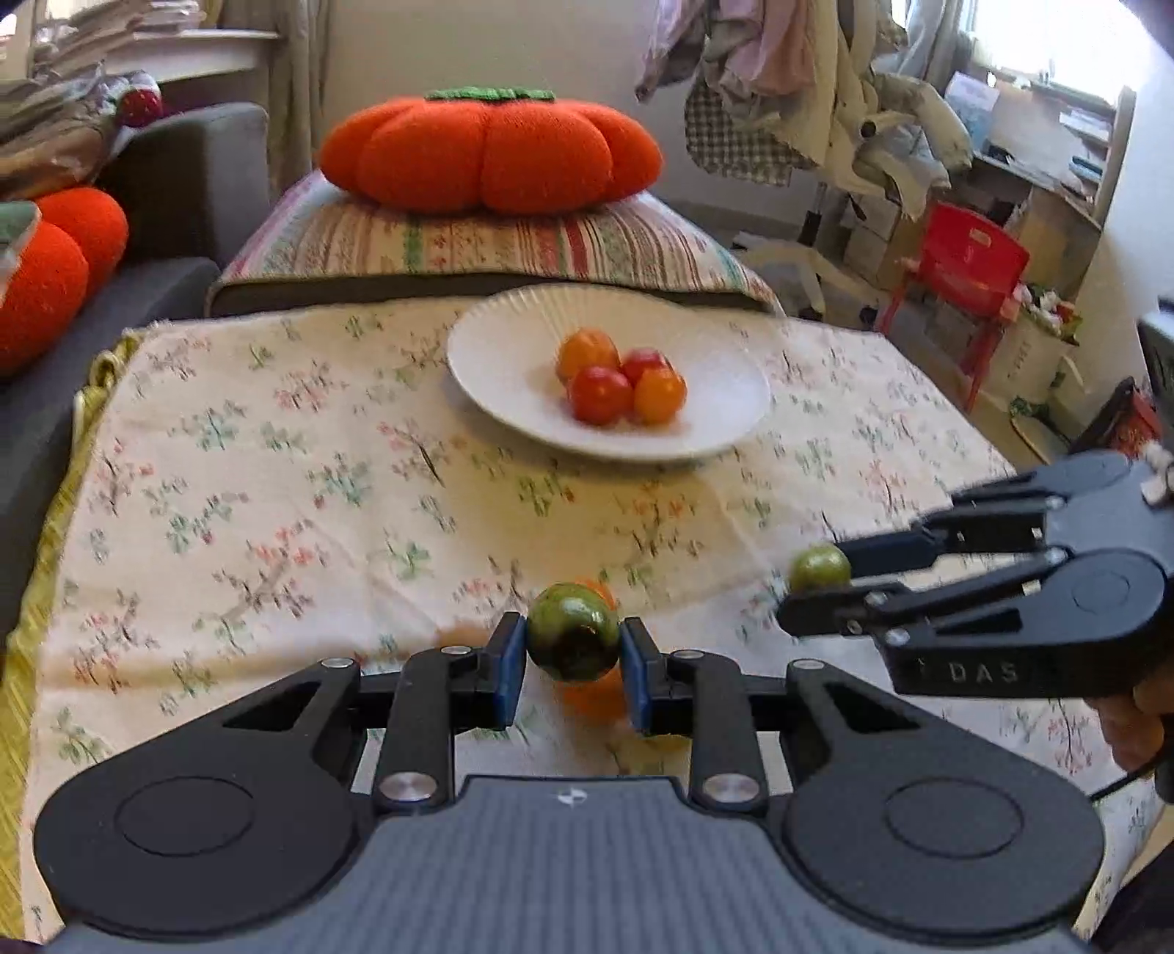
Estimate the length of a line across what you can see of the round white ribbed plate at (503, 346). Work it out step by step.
Real size ≈ 20.9 cm
Opposite edges: (447, 344), (770, 402)
Size in the image = √((770 - 447)² + (402 - 344)²) = 328 px
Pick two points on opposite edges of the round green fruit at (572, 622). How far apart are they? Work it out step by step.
Real size ≈ 2.7 cm
Opposite edges: (572, 583), (572, 682)
Size in the image = 682 - 583 = 99 px
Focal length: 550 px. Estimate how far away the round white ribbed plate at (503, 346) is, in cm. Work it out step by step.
Distance from the camera = focal length × real size / size in the image = 550 × 20.9 / 328 = 35.0 cm
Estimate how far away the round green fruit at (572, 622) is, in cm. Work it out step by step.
Distance from the camera = focal length × real size / size in the image = 550 × 2.7 / 99 = 15.0 cm
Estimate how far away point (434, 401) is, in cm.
34.8
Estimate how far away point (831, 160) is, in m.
0.998
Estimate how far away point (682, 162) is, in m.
1.789
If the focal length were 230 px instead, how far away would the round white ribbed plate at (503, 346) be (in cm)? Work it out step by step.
Distance from the camera = focal length × real size / size in the image = 230 × 20.9 / 328 = 14.7 cm
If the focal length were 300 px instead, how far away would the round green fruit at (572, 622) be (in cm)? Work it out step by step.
Distance from the camera = focal length × real size / size in the image = 300 × 2.7 / 99 = 8.2 cm
